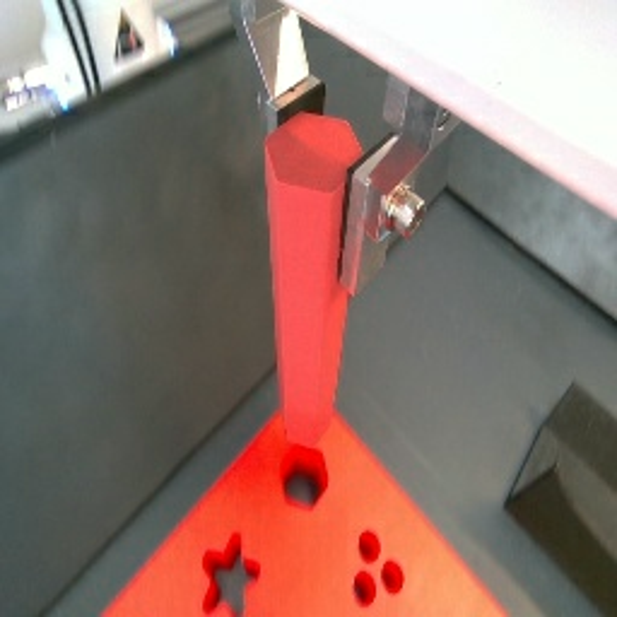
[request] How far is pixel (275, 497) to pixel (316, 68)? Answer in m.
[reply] ~0.299 meters.
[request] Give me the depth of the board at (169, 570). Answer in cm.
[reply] ~24.4 centimeters.
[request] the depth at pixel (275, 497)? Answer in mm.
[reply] ~267 millimeters.
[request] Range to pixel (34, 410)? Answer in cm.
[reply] ~25.6 centimeters.
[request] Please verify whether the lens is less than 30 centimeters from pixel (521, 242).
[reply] Nope.
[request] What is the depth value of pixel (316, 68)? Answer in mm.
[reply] ~370 millimeters.
